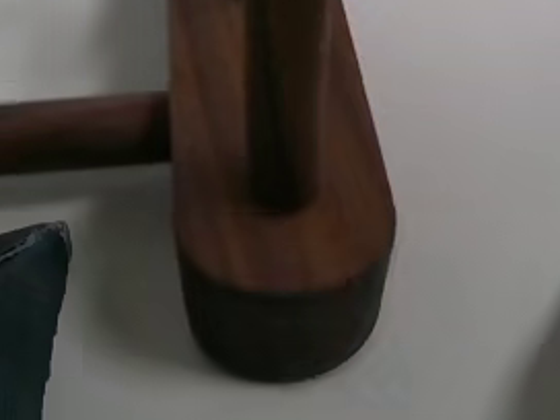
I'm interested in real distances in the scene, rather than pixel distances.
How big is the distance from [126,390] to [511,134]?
6.8 cm

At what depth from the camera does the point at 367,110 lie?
99 mm

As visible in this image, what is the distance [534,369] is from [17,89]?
3.44 inches

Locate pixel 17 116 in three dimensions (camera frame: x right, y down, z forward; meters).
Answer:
(-0.035, -0.012, 0.107)

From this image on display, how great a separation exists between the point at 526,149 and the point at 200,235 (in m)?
0.058

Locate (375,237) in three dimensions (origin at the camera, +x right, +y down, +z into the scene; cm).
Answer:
(1.0, 0.3, 8.8)

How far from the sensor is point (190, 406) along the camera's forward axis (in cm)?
9.6

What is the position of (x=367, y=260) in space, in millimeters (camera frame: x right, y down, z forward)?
(9, 5, 87)

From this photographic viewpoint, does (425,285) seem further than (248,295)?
Yes

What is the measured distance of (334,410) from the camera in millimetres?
96

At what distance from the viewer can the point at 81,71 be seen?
13.1 cm

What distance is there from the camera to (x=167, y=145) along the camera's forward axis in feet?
0.358

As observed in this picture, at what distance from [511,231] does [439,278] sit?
0.014 metres

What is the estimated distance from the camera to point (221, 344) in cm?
9.4

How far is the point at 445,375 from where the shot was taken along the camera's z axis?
9.9cm

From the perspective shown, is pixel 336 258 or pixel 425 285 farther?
pixel 425 285

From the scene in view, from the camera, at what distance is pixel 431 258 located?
11.0 cm

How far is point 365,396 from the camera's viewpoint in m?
0.097
